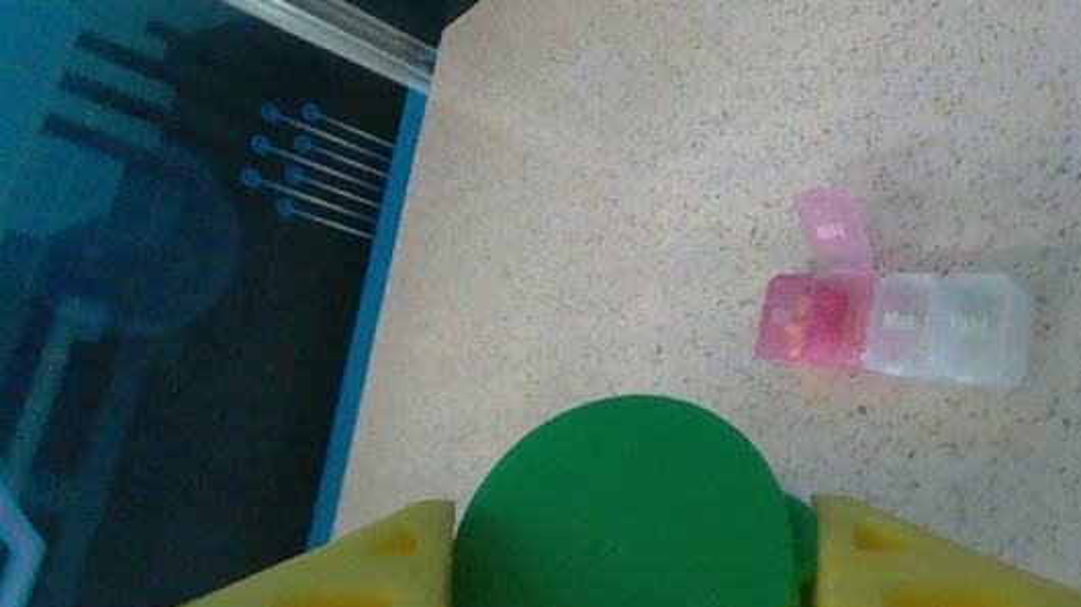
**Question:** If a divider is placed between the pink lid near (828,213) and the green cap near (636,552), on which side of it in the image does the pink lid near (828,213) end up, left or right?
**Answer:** right

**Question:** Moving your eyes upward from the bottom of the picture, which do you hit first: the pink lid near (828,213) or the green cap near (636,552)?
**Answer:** the green cap

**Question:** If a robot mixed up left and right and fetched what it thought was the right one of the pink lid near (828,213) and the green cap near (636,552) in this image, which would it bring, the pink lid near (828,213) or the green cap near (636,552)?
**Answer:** the green cap

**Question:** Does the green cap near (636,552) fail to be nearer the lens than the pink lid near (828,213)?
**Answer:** no

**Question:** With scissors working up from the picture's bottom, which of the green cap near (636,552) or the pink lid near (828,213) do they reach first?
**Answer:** the green cap

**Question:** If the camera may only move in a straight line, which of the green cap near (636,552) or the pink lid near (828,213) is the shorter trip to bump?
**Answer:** the green cap

